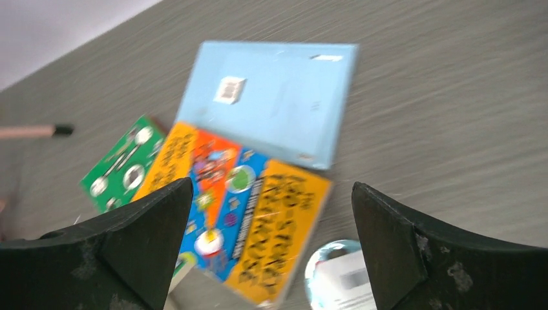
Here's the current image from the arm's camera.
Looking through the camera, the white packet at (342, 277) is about 10 inches away.
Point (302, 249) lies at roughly 10 inches from the camera.
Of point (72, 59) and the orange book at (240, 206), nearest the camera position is the orange book at (240, 206).
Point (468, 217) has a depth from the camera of 10 inches.
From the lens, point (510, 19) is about 11 inches away.
